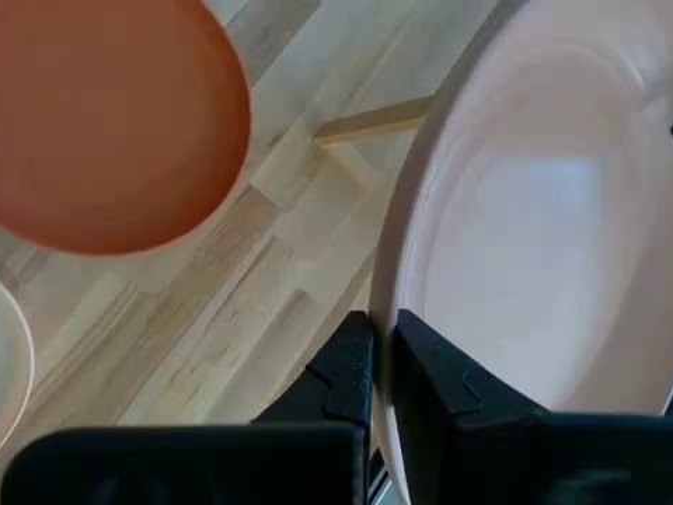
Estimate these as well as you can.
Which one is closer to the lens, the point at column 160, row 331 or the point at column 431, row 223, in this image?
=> point at column 431, row 223
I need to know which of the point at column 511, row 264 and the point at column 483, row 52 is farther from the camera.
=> point at column 511, row 264
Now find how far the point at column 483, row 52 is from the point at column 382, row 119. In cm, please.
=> 21.4
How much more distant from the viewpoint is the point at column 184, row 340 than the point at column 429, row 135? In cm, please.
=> 27.0
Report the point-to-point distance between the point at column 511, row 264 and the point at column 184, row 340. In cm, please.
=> 28.6
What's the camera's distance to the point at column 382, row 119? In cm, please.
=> 31.1
